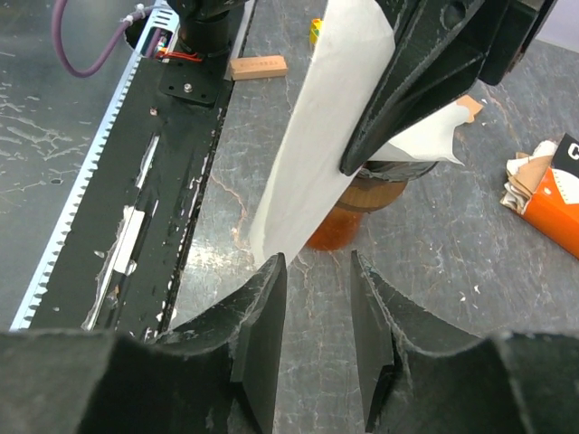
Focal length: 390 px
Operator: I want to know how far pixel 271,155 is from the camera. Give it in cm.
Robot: 50cm
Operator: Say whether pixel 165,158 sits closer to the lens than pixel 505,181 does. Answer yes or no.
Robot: yes
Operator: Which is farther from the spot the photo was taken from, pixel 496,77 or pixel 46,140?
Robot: pixel 46,140
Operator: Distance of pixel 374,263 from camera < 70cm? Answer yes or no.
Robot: yes
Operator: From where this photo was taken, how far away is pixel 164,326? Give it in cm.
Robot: 40cm
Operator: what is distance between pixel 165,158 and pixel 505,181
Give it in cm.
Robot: 47cm
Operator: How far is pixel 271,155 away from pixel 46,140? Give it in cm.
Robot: 25cm
